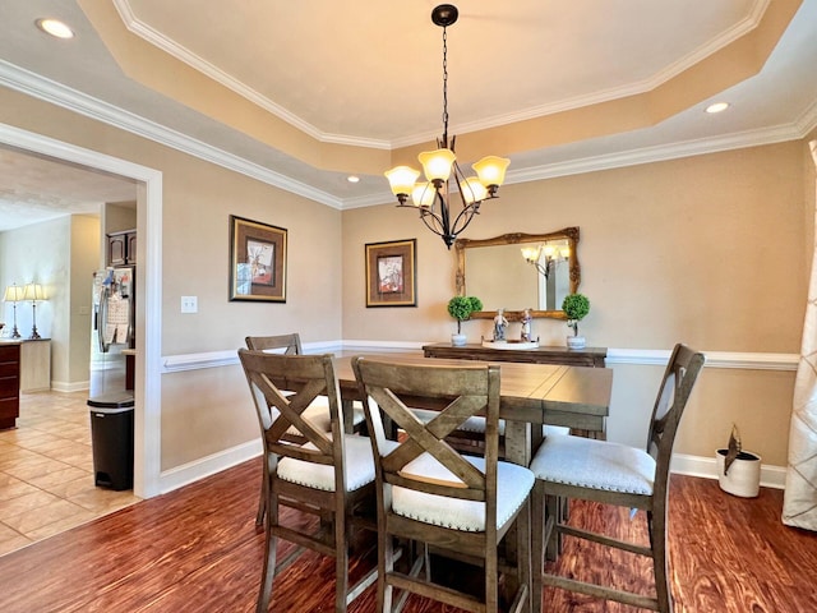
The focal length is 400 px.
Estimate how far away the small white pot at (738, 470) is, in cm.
255.5
